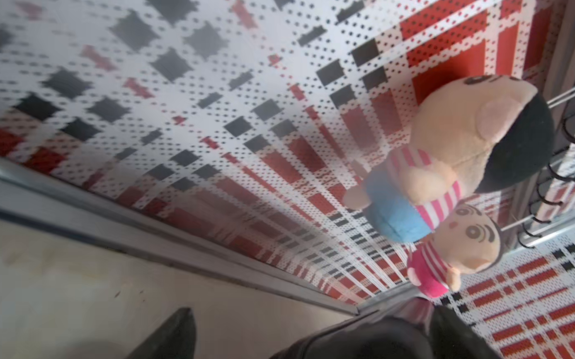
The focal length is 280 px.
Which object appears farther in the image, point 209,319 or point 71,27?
point 209,319

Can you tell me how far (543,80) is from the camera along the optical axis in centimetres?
28.4

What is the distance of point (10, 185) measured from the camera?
226 mm

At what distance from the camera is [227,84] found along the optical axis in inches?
9.23

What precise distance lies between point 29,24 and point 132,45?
0.173ft

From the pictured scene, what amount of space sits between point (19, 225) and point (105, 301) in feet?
0.259

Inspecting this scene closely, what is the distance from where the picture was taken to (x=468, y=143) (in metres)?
0.204

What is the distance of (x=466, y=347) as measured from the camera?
7.2cm

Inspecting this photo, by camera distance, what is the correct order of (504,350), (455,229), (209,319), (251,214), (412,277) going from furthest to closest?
(504,350) > (412,277) > (455,229) > (251,214) > (209,319)

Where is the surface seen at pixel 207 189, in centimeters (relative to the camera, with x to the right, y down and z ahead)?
(-9.3, 1.0, 34.2)

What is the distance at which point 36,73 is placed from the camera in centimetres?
20.1

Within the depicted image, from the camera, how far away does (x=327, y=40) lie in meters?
0.217

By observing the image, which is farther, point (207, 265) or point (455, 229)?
point (455, 229)

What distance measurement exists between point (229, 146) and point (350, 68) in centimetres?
13.9

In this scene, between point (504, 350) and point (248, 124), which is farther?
point (504, 350)

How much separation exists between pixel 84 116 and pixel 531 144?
350 mm

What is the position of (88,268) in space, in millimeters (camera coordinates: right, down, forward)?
(-156, 65, 239)

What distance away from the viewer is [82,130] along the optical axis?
0.803ft

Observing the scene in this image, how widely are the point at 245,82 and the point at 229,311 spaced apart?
0.845 ft

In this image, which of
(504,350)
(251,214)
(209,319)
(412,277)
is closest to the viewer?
(209,319)

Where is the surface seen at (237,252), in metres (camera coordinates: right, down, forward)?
(-0.077, 0.107, 0.459)

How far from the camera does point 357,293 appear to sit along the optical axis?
783mm
